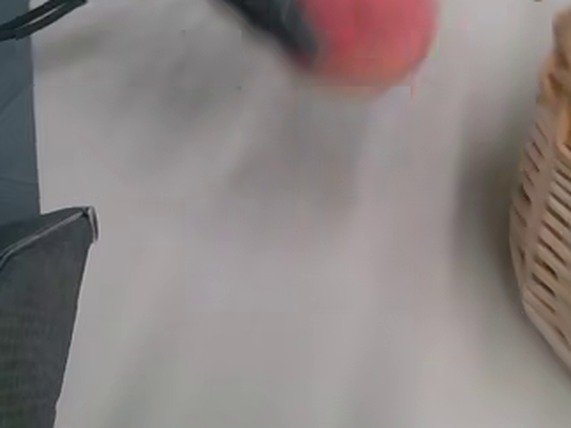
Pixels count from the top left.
(1) What's the spatial distance between point (222, 427) and point (170, 265)?
[1] 8cm
[2] 13cm
Solution: 1
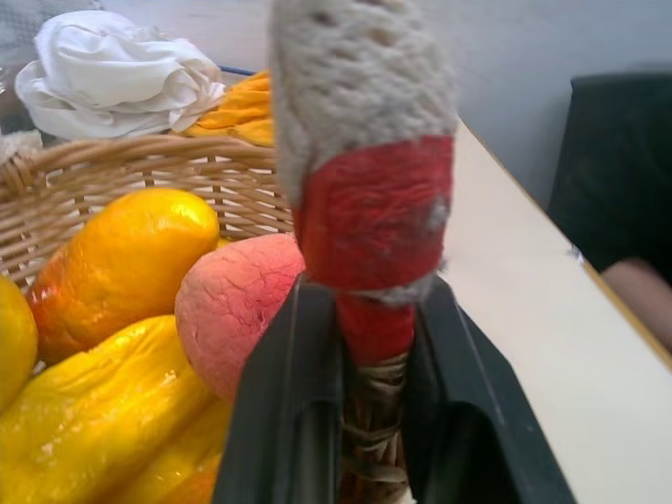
(2) What's the spatial distance between point (651, 377) and point (462, 342)?
[1] 5cm
[2] 3cm
[3] 23cm
[4] 11cm
Solution: 3
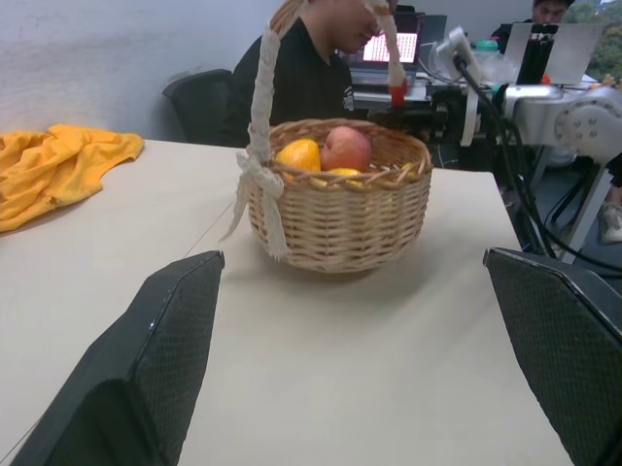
(3) What's the spatial distance between point (193, 349) and point (447, 321)?
[1] 17cm
[2] 32cm
[3] 60cm
[4] 112cm
Solution: 2
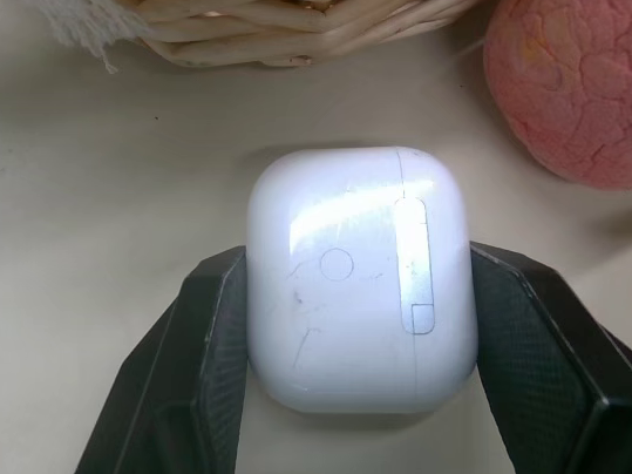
(4) What's the spatial distance between point (413, 184) and point (13, 459)?
[1] 5cm
[2] 10cm
Solution: 2
